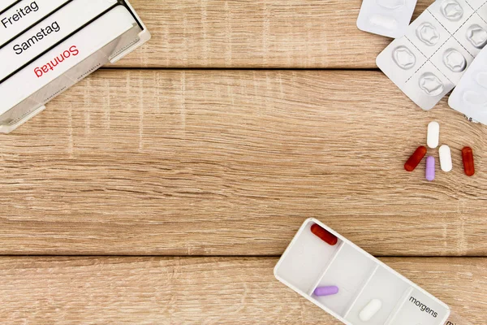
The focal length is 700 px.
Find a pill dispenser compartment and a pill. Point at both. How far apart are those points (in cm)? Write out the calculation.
Pill dispenser compartment: at (345, 278), depth ≈ 43.0 cm
Pill: at (468, 161), depth ≈ 43.4 cm
Offset across the image ≈ 10.6 cm
Depth offset = 43.4 - 43.0 = 0.4 cm
Distance = √(offset across the image² + depth offset²) = √(10.6² + 0.4²) = 10.6 cm
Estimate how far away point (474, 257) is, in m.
0.441
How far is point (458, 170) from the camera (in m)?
0.439
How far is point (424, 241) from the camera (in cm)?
44.0
